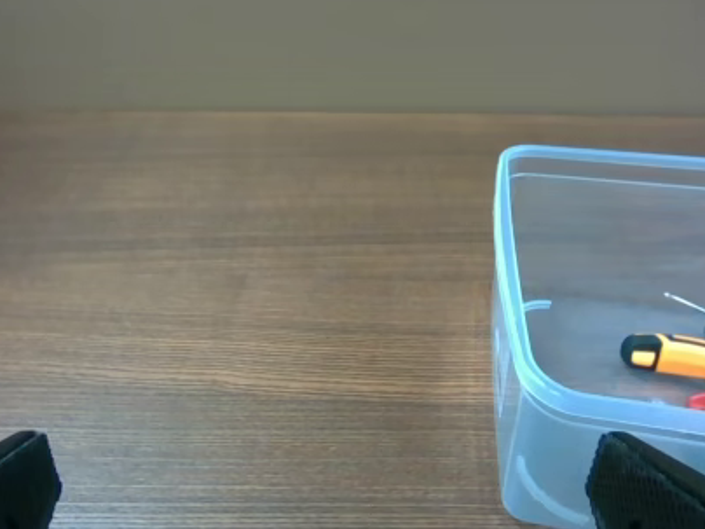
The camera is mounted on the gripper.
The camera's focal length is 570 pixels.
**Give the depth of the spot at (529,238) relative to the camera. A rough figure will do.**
33 cm

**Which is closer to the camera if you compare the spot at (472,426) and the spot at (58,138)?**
the spot at (472,426)

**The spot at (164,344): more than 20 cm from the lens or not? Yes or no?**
yes

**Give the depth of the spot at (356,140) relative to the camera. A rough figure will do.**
56 cm

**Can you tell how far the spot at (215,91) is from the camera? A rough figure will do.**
61 cm

